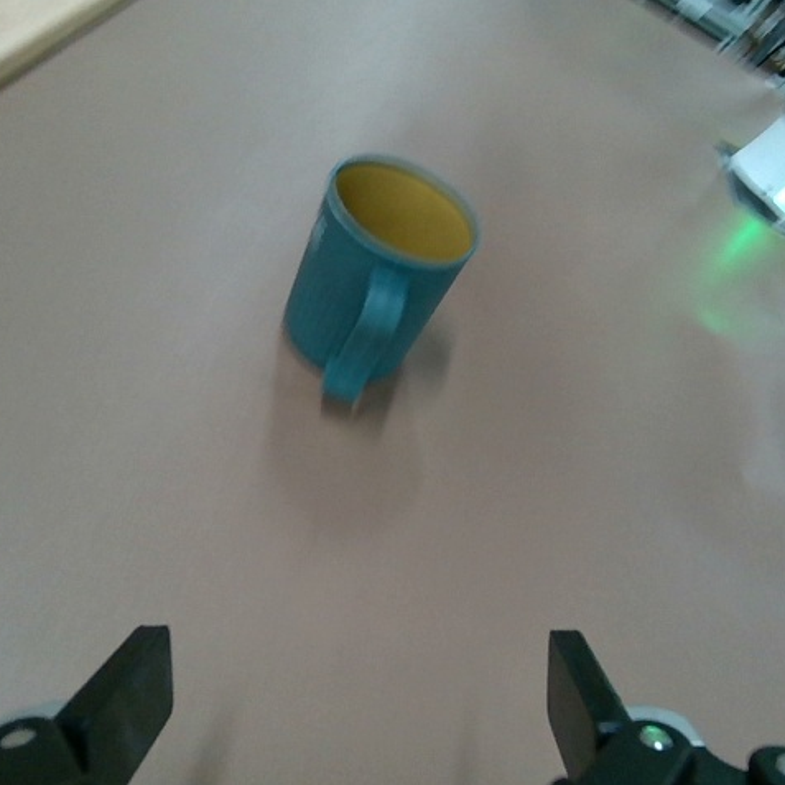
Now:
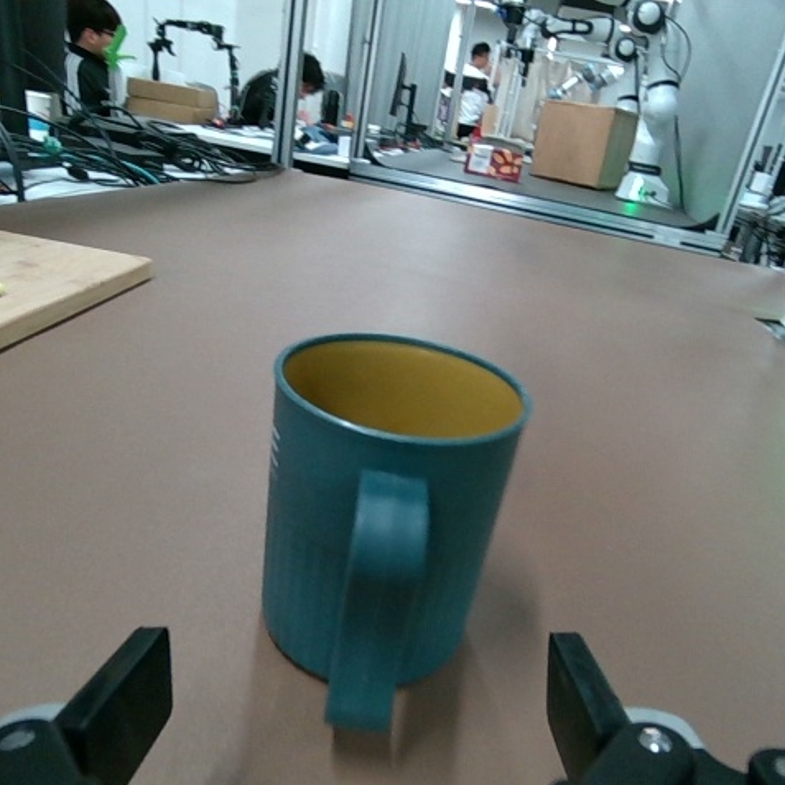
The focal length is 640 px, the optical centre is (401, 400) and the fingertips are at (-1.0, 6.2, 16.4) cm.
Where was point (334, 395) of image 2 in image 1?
[359, 201]
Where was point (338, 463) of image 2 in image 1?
[361, 259]
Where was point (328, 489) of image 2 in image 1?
[351, 270]
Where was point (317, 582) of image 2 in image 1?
[331, 315]
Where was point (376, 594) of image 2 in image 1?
[368, 339]
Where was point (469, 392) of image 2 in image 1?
[444, 220]
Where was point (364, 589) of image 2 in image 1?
[362, 336]
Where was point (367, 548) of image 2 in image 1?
[369, 316]
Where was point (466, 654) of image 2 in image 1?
[401, 373]
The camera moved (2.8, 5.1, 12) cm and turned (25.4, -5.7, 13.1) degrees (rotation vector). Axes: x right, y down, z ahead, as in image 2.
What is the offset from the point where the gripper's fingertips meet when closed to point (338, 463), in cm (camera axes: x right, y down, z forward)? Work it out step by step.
Same point in image 1: (361, 259)
Lens distortion: small
Corrected for the turn = (361, 259) rotated by (-25.4, 5.7, -13.1) degrees = (427, 551)
Shift in x = 427 - 338 = 89 px
Pixels from centre = 427 - 401 = 26 px
Depth = (focal length * move right - pixels from centre * move ahead) / shift = (640 * 2.8 - 26 * 12) / 89 = (1792 - 312) / 89 = 1480 / 89 = 16.6 cm
Right of the camera = (x - centre x) * depth / focal length = (338 - 401) * 16.6 / 640 = -1.6 cm
Down from the camera = (y - centre y) * depth / focal length = (463 - 400) * 16.6 / 640 = 1.6 cm
From the fingertips = (right, down, depth) - fingertips = (-1.6, 1.6, 16.6) - (-1.0, 6.2, 16.4) = (-0.6, -4.6, 0.2) cm
Between the fingers? no
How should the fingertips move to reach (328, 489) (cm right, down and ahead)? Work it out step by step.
Same point in image 1: (351, 270)
Lens distortion: small
Corrected for the turn = (351, 270) rotated by (-25.4, 5.7, -13.1) degrees = (420, 564)
Shift in x = 420 - 328 = 92 px
Pixels from centre = 420 - 401 = 19 px
Depth = (focal length * move right - pixels from centre * move ahead) / shift = (640 * 2.8 - 19 * 12) / 92 = (1792 - 228) / 92 = 1564 / 92 = 17.0 cm
Right of the camera = (x - centre x) * depth / focal length = (328 - 401) * 17.0 / 640 = -1.9 cm
Down from the camera = (y - centre y) * depth / focal length = (489 - 400) * 17.0 / 640 = 2.4 cm
From the fingertips = (right, down, depth) - fingertips = (-1.9, 2.4, 17.0) - (-1.0, 6.2, 16.4) = (-0.9, -3.8, 0.6) cm
Between the fingers? no
